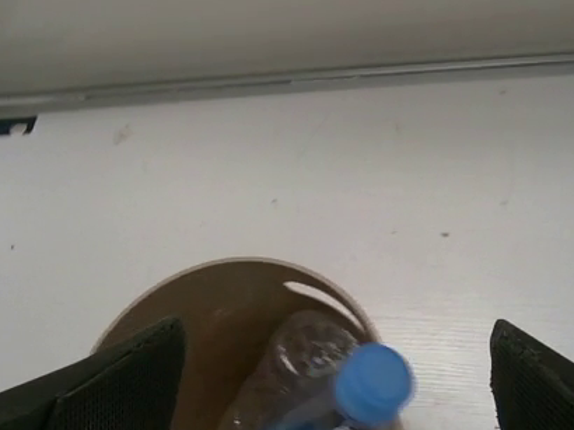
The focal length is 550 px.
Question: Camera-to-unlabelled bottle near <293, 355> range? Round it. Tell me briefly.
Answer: Somewhere near 32cm.

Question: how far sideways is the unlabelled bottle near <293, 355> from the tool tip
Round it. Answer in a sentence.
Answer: I'd say 3cm left.

